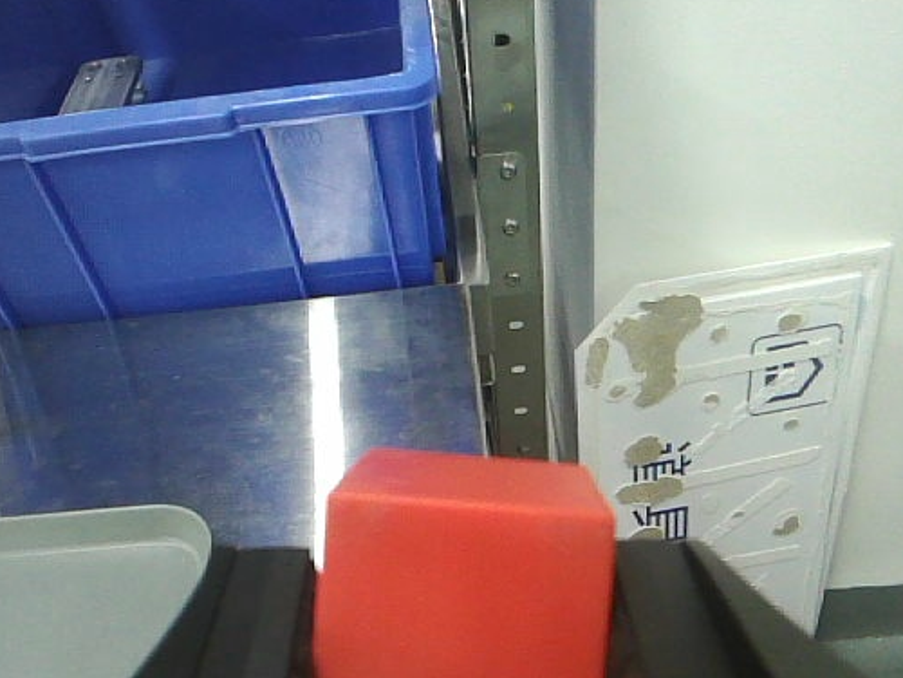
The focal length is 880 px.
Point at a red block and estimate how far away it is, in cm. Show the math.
Pixel: (468, 592)
Opposite edges: (315, 611), (608, 635)
Size in pixels = √((608 - 315)² + (635 - 611)²) = 294 px
Actual size ≈ 3.2 cm
Distance from the camera = focal length × actual size / size in pixels = 880 × 3.2 / 294 = 9.6 cm
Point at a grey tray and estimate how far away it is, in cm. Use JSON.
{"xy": [26, 628], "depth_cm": 37.5}
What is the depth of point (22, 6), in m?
0.740
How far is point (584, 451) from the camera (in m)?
0.965
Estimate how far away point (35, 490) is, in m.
0.453
